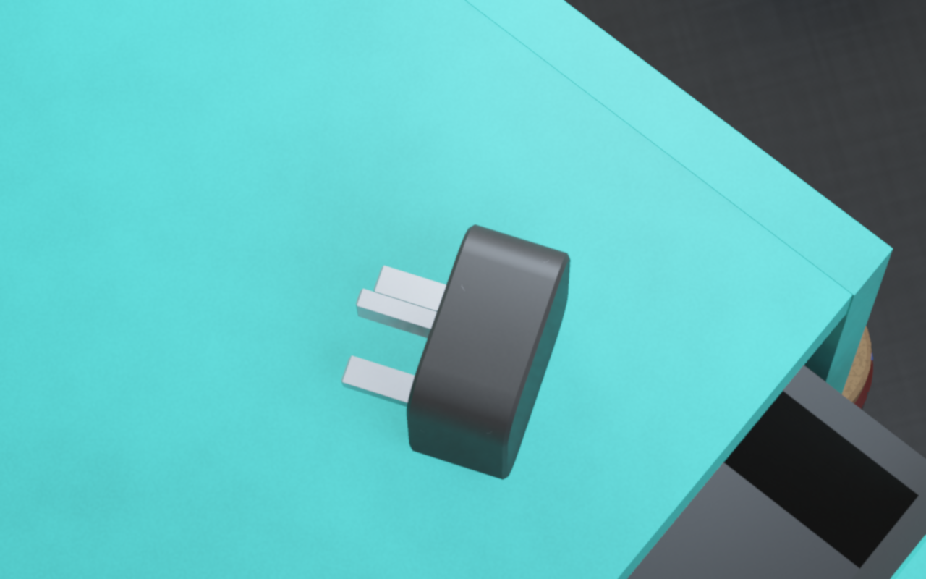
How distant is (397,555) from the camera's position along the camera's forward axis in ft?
2.449

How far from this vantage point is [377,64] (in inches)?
30.80

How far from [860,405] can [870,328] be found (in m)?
0.154

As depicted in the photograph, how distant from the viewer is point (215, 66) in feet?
2.567

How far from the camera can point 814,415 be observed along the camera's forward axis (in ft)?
2.607

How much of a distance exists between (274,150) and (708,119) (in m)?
0.100

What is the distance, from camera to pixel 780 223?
76.9 cm

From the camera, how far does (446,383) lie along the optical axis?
2.337 feet

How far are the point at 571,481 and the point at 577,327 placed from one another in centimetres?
3.6

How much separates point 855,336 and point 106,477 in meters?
0.189

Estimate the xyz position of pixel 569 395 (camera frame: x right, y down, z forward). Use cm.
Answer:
(2.4, 2.4, 75.7)

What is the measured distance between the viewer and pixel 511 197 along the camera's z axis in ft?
2.532

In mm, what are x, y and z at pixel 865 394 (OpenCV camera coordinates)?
(156, 41, 1311)

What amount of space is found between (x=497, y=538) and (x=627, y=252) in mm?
73

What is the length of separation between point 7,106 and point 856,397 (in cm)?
58.4

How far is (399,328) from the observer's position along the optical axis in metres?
0.734

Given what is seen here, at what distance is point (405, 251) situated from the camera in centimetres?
76.8

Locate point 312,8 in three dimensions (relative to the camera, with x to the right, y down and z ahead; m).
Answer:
(-0.035, -0.065, 0.787)
